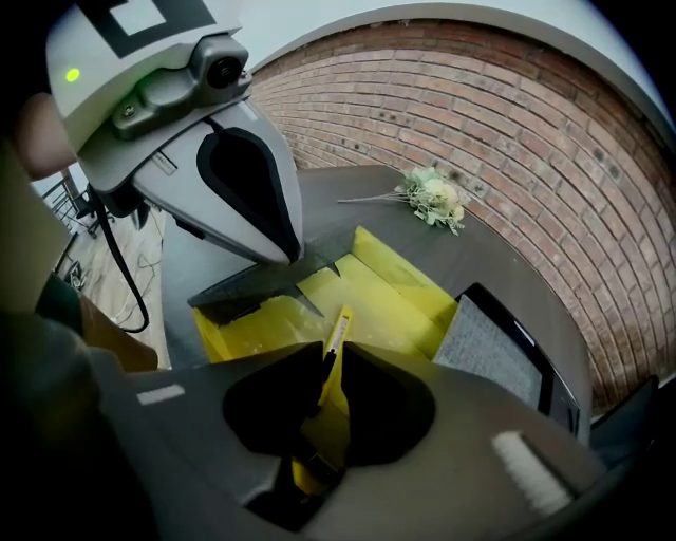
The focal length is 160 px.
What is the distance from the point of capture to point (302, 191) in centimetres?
34.6

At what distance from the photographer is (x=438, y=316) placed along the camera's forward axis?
0.162 metres

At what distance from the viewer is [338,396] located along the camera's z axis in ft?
0.390

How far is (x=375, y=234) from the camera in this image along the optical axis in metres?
0.279

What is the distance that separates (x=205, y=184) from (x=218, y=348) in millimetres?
122

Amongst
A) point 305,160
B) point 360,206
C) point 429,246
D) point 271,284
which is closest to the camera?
point 271,284

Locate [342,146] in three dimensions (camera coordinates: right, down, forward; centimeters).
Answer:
(3.6, -68.3, 78.3)

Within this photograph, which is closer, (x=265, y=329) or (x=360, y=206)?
(x=265, y=329)

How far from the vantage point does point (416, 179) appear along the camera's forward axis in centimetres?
36.3

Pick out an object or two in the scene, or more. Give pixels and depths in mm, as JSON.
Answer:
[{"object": "box floor", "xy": [380, 292], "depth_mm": 192}]

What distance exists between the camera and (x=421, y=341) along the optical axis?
0.153m

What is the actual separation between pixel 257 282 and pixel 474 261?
1.300 feet

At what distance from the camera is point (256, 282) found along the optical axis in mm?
136

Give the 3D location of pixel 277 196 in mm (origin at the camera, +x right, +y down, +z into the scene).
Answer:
(-39, -46, 97)

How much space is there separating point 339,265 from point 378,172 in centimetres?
51.1

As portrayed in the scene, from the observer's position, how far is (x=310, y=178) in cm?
40.7

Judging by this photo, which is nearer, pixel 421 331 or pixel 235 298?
pixel 235 298

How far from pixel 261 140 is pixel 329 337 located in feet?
0.551
